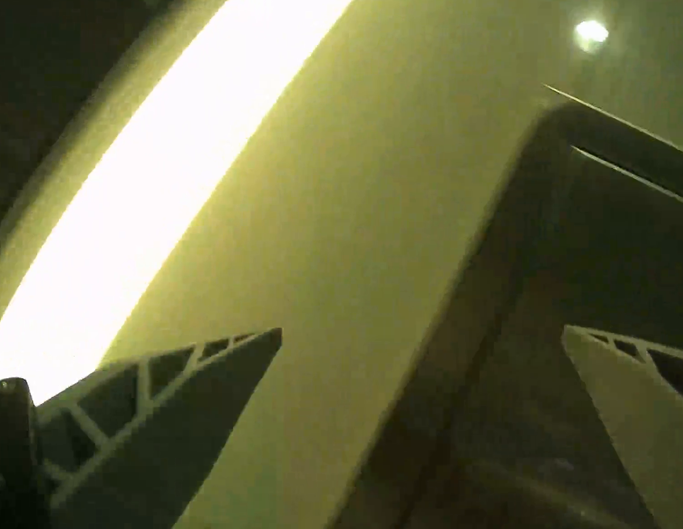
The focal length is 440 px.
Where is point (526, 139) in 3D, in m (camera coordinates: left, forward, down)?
(-0.093, 0.206, -0.062)

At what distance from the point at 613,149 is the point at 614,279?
0.066m

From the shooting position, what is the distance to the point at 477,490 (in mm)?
179

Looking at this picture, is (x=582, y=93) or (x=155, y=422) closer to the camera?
(x=155, y=422)

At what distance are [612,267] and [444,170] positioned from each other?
9.3 centimetres

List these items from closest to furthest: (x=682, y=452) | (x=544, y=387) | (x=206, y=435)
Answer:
(x=682, y=452) → (x=206, y=435) → (x=544, y=387)

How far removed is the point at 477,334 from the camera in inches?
7.58

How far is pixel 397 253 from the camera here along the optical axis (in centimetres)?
21.0

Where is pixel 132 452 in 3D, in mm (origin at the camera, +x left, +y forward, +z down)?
(35, 74, 31)

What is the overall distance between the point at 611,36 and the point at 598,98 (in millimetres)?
46

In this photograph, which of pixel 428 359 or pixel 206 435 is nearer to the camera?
pixel 206 435

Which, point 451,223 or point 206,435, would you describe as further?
point 451,223

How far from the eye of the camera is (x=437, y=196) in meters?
0.211

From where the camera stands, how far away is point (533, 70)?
0.718 feet

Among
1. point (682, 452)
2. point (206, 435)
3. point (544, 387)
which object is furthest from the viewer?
point (544, 387)

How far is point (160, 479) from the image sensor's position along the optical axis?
0.080 meters

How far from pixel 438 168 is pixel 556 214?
0.205ft

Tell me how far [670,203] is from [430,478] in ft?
0.546

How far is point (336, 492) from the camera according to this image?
0.635 feet

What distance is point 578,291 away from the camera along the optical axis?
18.4 centimetres

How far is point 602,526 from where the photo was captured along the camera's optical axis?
162mm

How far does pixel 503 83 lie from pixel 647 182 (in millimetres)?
92

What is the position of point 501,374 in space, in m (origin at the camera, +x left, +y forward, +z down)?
(-0.068, 0.186, 0.049)
